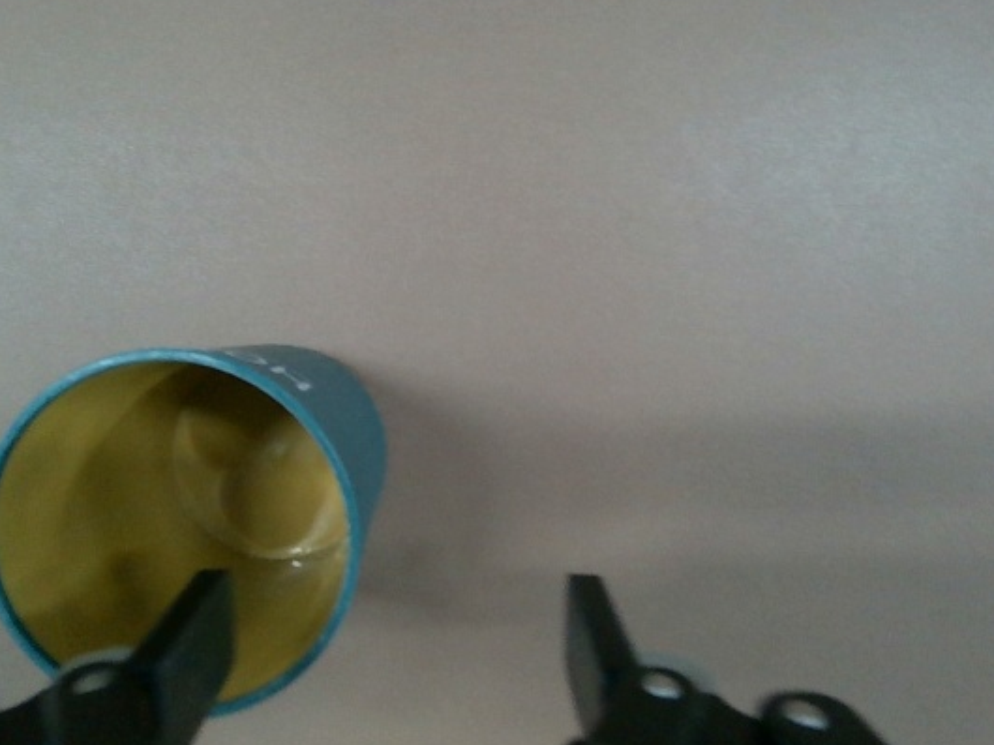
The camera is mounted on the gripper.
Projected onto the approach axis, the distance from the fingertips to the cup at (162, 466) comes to 7.9 centimeters.
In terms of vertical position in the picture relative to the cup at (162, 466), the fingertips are further down.
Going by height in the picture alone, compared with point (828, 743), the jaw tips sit higher.
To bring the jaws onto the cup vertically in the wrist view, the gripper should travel 0.8 centimeters up.
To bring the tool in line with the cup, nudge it left.
